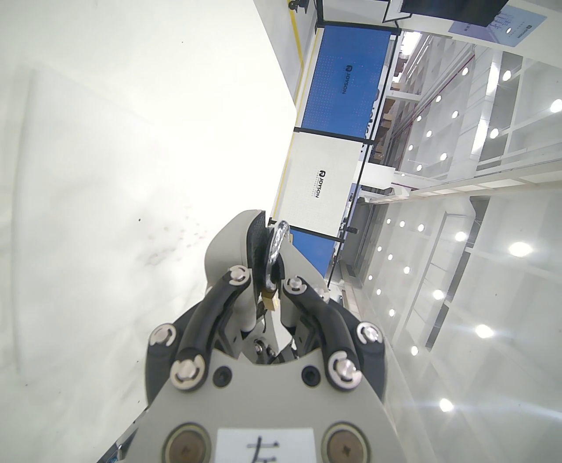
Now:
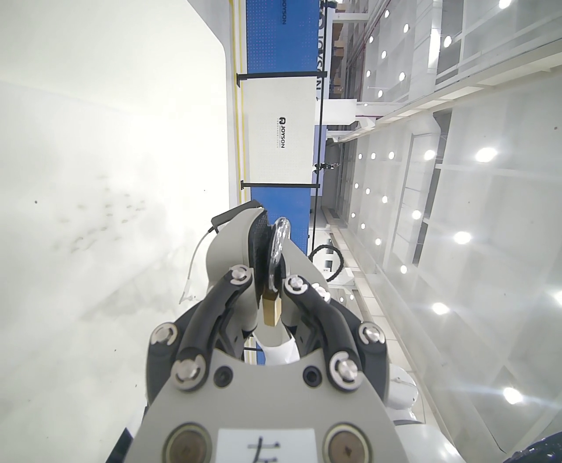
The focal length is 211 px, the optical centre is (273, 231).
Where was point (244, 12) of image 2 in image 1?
[310, 77]
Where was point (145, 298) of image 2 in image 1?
[173, 320]
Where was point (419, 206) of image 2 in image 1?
[442, 286]
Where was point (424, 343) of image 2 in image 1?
[421, 441]
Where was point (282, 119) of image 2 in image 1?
[322, 172]
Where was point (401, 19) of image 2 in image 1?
[452, 105]
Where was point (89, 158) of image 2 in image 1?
[180, 191]
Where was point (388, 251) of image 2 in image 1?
[401, 326]
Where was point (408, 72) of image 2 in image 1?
[451, 154]
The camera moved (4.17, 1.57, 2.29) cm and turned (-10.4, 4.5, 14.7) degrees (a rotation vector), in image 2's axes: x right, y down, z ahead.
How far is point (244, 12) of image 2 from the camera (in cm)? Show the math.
In image 1: (310, 77)
Lens distortion: too large to triangulate
Depth: about 217.1 cm
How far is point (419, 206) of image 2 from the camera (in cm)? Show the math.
In image 1: (442, 286)
Lens distortion: too large to triangulate
Depth: about 449.0 cm
